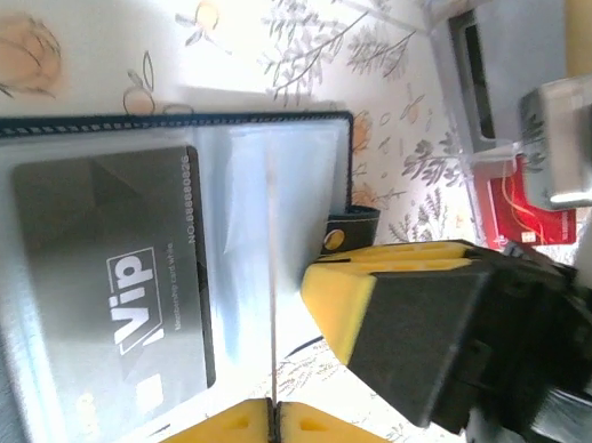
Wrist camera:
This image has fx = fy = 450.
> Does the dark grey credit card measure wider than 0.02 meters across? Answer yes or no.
Yes.
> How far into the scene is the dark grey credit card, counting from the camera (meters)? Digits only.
0.122
